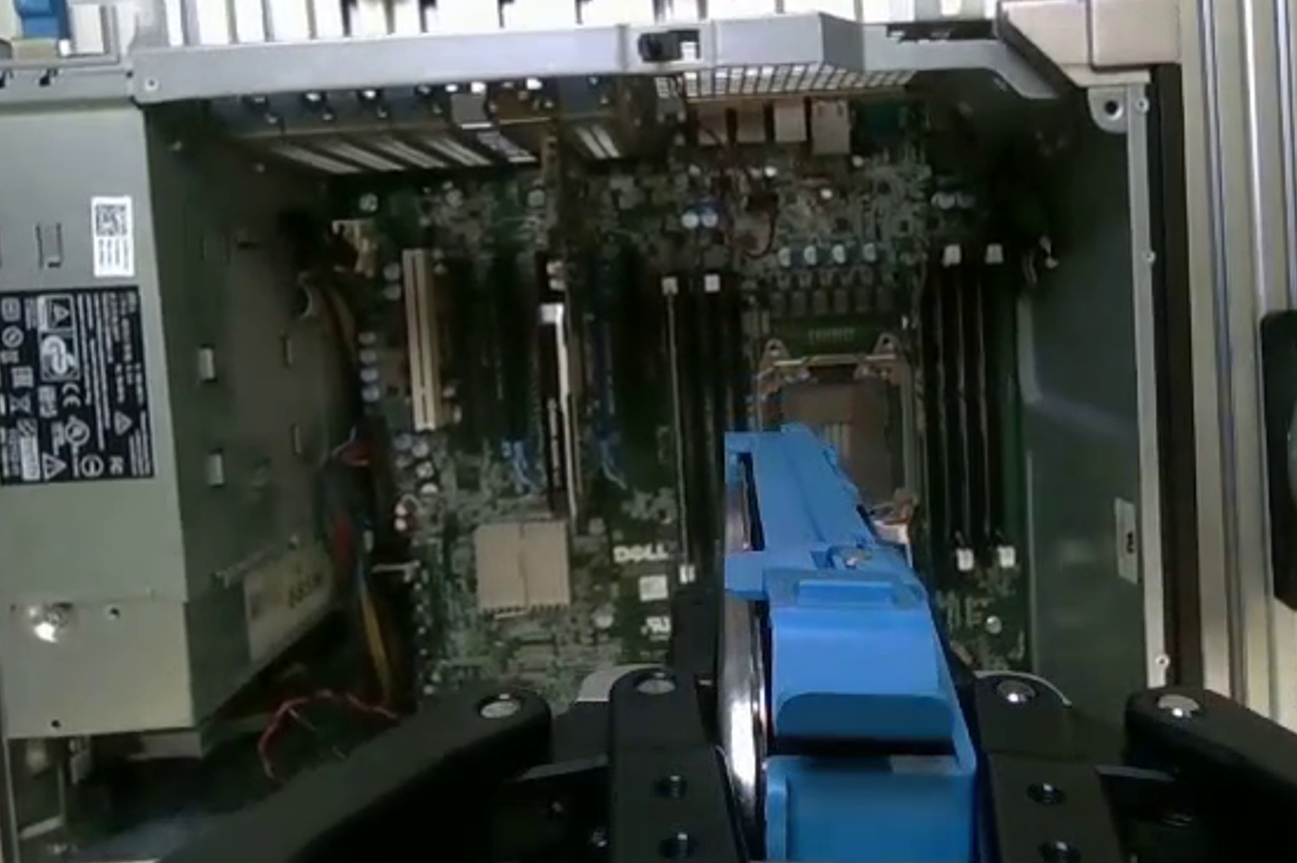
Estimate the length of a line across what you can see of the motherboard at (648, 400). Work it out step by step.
Actual span ~ 31.1 cm
Endpoints: (379, 421), (1008, 373)
Span in pixels = sqrt((1008 - 379)**2 + (421 - 373)**2) = 631 px
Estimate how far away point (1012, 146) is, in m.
0.444
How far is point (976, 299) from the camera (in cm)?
46.0
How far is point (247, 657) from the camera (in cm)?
34.9
